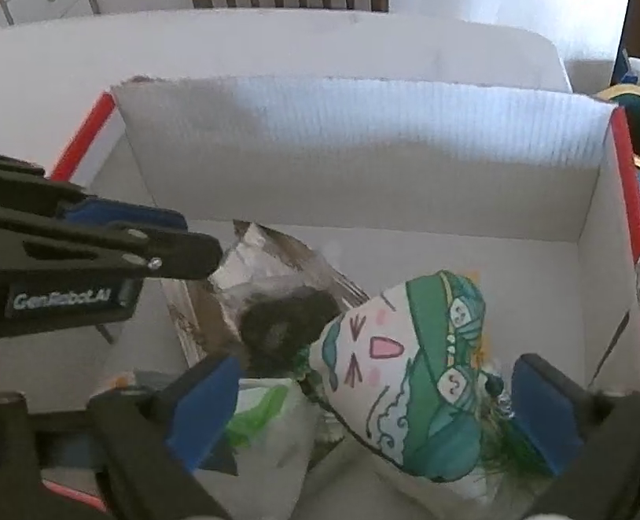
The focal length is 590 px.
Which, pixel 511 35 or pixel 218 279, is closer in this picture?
pixel 218 279

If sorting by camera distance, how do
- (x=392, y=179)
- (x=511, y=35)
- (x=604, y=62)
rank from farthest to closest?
1. (x=604, y=62)
2. (x=511, y=35)
3. (x=392, y=179)

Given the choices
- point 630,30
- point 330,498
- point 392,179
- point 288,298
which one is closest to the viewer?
point 330,498

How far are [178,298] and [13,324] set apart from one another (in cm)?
18.2

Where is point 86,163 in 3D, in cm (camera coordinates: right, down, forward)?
(-12.9, -5.1, 29.9)

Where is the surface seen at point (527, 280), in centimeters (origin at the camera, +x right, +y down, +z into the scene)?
(12.1, 1.3, 32.9)

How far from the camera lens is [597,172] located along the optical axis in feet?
0.953

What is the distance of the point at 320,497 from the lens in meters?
0.268

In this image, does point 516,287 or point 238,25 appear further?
point 238,25

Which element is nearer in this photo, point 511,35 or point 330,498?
point 330,498

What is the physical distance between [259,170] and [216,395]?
23.9cm

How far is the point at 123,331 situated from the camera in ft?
1.126

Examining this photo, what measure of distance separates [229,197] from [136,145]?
0.068 metres

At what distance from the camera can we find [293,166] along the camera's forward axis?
340 millimetres

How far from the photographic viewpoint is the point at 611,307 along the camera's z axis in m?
0.243

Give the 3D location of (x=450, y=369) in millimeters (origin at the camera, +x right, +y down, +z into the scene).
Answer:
(46, 39, 203)

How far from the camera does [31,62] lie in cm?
58.3

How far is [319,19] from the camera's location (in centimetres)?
54.1

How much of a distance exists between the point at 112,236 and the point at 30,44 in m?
0.571

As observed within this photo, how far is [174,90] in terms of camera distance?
1.022ft

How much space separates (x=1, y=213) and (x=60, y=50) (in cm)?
52.0

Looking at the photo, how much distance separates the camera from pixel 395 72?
473mm

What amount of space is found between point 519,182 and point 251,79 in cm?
15.8
